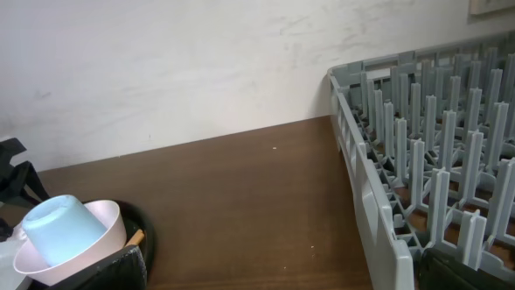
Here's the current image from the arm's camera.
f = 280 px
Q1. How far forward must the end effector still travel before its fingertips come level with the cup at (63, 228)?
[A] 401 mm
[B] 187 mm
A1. [B] 187 mm

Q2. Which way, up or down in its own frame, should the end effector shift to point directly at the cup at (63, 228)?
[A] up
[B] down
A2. [B] down

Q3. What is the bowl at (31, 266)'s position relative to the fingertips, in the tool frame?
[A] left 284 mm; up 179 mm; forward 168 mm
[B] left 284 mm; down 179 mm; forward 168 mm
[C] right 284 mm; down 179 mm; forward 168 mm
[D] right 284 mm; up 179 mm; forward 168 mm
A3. [B] left 284 mm; down 179 mm; forward 168 mm

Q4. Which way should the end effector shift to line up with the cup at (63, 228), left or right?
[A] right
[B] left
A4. [B] left

